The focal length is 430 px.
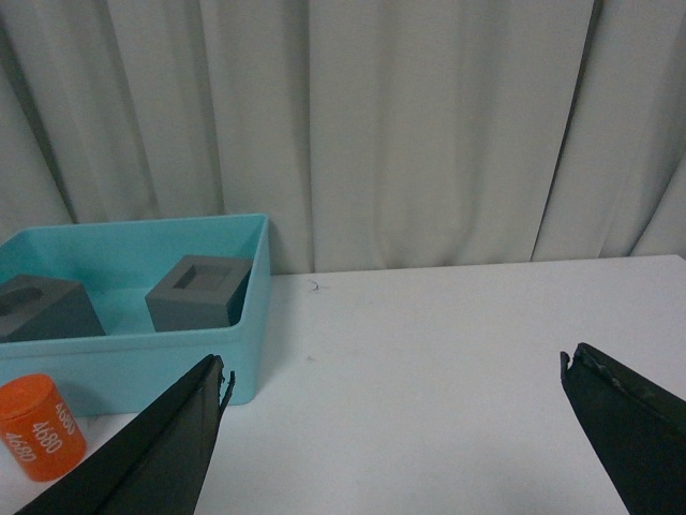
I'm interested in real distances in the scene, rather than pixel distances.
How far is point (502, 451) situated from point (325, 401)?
0.557 feet

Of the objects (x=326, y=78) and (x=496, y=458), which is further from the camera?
(x=326, y=78)

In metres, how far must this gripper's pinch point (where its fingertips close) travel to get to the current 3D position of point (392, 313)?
0.450

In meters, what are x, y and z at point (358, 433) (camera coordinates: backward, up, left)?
(-0.396, -0.159, -0.014)

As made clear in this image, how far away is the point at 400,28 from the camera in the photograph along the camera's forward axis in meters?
0.456

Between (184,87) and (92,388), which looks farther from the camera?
(184,87)

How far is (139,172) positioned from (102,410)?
0.955 feet

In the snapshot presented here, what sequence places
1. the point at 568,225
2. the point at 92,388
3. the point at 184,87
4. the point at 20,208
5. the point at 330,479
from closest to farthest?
the point at 330,479 < the point at 92,388 < the point at 184,87 < the point at 20,208 < the point at 568,225

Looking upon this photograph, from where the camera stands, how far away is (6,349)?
35.2 cm

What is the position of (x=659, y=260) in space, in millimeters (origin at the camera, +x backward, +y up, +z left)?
(-641, 4, -480)

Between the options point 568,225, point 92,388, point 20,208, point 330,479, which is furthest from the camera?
point 568,225

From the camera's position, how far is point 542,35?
1.501 ft

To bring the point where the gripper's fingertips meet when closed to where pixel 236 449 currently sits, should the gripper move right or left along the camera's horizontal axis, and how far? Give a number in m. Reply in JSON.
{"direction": "left", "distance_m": 0.105}

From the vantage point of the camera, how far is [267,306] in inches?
21.34

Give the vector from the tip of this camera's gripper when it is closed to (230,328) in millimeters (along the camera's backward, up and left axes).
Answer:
(-263, -34, 104)

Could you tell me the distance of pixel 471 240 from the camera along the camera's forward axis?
62.4cm

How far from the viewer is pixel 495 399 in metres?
0.426

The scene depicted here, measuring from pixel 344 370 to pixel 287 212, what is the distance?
22.6cm

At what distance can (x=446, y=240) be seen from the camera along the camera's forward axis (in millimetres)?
622

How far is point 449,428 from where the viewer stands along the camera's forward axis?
399mm

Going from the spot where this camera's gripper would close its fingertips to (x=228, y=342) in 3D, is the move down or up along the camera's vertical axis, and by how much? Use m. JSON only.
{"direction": "down", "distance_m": 0.047}

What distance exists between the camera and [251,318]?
16.04 inches

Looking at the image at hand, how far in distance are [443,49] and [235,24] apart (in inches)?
8.87

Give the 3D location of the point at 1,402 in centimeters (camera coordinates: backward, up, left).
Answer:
(-32.7, -10.8, 26.4)

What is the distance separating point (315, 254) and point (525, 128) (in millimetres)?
318

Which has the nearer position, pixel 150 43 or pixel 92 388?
pixel 92 388

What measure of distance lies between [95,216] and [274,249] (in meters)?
0.243
